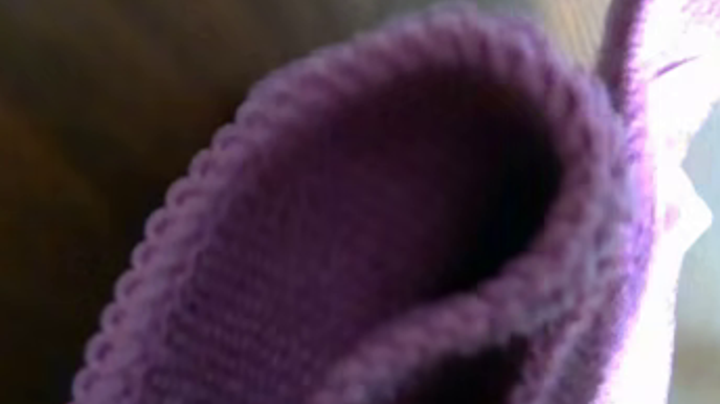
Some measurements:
I'd like the distance from the camera to the surface at (103, 310). No need to be exact.
~3 inches

Let me check the distance from the surface at (687, 84) to the surface at (214, 315). No need to be exact.
~4 inches

If you measured from the camera, would the surface at (687, 84) or the surface at (245, 42) be closer?
the surface at (245, 42)

What distance separates the surface at (214, 315) from the camera? No need to be exact.
~3 inches

For this image, determine the depth of the surface at (411, 11). No need to be exact.
~5 inches

How far off is the surface at (95, 245) from whoever took this picture? No need to be exact.
~3 inches

Could you check if the surface at (273, 120) is closer to the camera than 1 inch?
nope

